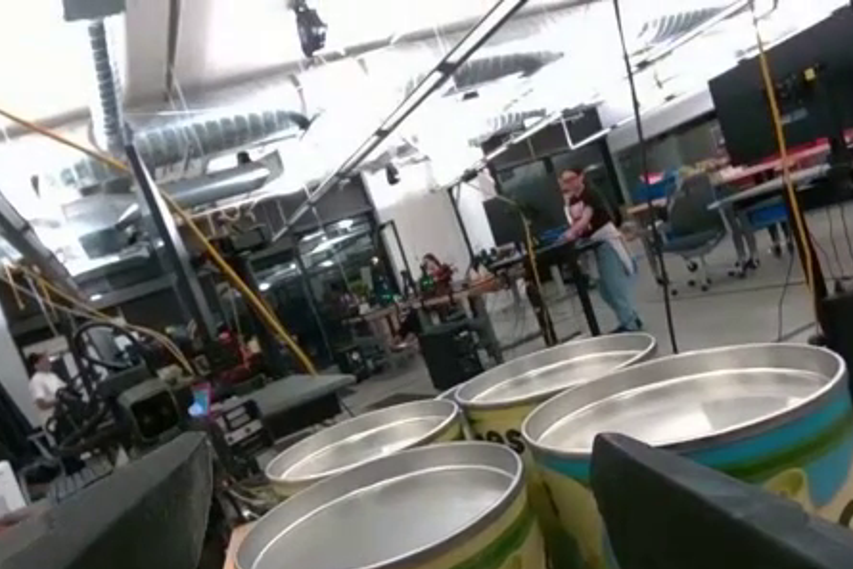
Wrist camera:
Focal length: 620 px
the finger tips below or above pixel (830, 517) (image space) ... Above.
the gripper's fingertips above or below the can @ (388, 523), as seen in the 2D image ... Above.
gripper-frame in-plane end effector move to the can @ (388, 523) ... Left: 2 mm; down: 38 mm.
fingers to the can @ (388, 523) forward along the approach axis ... 32 mm.
